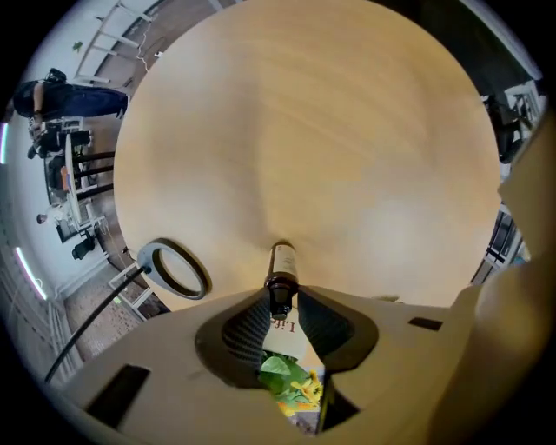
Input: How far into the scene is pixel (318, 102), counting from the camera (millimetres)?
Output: Around 114 mm.
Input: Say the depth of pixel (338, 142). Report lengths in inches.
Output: Around 5.3 in.
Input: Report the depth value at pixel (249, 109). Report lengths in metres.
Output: Around 0.126 m.
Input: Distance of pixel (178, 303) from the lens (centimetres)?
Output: Around 29.7 cm.
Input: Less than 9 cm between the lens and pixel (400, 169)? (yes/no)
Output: No.
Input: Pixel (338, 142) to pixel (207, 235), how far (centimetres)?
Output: Around 23.3 cm.
